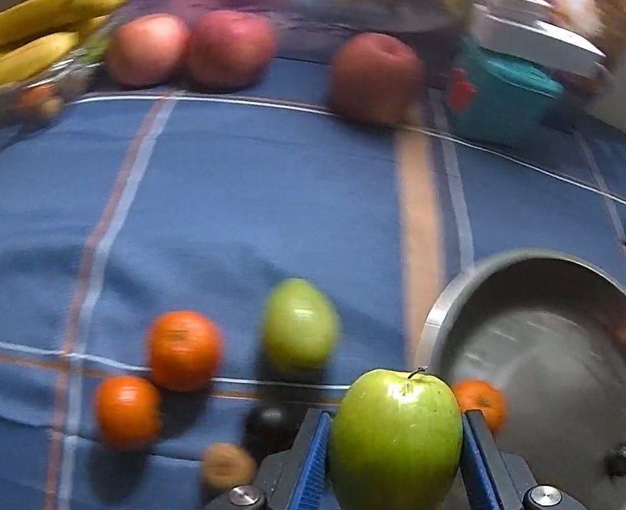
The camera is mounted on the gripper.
Q1. the point at x=448, y=130 further than 20 cm from cam
A1. Yes.

Q2. depth from camera for the point at x=452, y=148
A2. It's about 32.6 cm away.

Q3. If you stretched a string from the point at x=391, y=320 straight to the point at x=452, y=148, how long would it be?
A3. Just about 18.0 cm.

Q4. Please determine how far apart the point at x=515, y=175 and the point at x=298, y=418 are.
A4. I get 28.1 cm.

Q5. Distance of the point at x=225, y=114 from the lens?
A5. The point at x=225, y=114 sits about 30.6 cm away.

